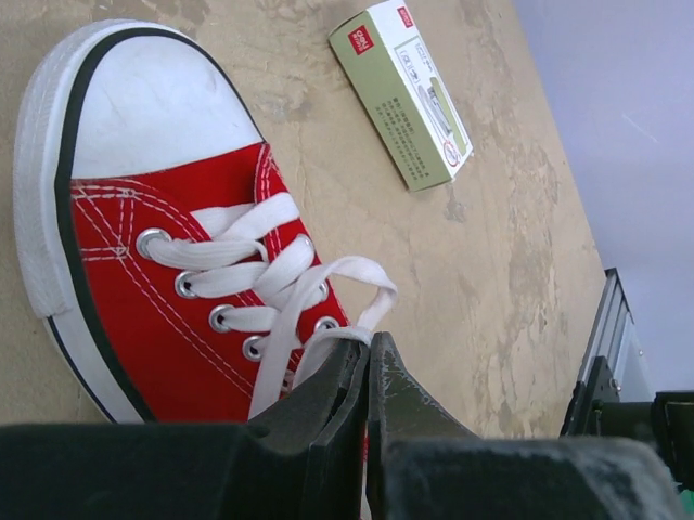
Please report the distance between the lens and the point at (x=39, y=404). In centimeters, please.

I'd estimate 14.8 centimeters.

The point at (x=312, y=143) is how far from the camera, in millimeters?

Around 257 millimeters.

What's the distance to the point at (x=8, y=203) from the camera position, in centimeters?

About 15.3 centimeters.

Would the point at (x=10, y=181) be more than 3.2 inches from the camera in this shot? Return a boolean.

True

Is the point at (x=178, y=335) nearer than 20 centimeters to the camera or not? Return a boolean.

True

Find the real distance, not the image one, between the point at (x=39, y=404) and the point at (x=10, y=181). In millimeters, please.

About 69 millimeters apart.

